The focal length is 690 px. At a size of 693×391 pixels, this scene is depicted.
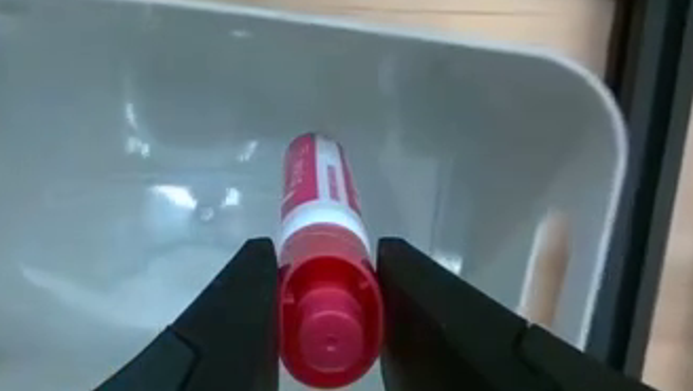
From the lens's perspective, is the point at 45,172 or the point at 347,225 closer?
the point at 347,225

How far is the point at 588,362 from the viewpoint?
2.78 inches

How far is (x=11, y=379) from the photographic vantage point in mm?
242

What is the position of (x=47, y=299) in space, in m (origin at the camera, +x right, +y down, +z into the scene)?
(-0.108, 0.038, 0.241)

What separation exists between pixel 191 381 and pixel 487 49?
113mm

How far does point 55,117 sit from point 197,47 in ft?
0.18

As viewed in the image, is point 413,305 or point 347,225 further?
point 347,225

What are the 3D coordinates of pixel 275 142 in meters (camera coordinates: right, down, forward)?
(-0.025, -0.018, 0.235)

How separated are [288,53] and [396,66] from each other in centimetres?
3.6

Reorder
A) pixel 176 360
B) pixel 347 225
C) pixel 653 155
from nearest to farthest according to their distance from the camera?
1. pixel 176 360
2. pixel 347 225
3. pixel 653 155

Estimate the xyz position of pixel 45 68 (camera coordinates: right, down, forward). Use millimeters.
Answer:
(-101, -42, 220)

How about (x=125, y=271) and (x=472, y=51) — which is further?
(x=125, y=271)

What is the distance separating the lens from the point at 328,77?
229 millimetres

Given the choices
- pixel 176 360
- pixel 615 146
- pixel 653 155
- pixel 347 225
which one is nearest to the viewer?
pixel 176 360

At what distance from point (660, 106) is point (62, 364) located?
223mm

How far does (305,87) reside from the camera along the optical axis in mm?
230

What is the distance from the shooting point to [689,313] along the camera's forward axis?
0.26m

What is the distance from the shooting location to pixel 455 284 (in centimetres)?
8.9

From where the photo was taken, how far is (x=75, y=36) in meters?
0.22

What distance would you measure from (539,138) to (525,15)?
0.180ft

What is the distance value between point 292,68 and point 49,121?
8.5 centimetres

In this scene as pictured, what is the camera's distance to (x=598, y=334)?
0.800 ft

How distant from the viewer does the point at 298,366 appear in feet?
0.31
